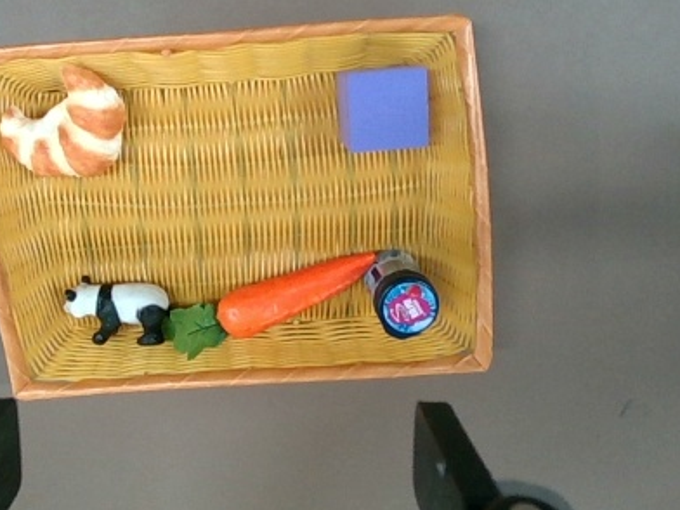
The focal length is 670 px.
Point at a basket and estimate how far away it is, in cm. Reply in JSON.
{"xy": [236, 188], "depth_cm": 58.7}
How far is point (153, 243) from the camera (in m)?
0.59
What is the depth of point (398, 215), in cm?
58.6
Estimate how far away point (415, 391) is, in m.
0.62
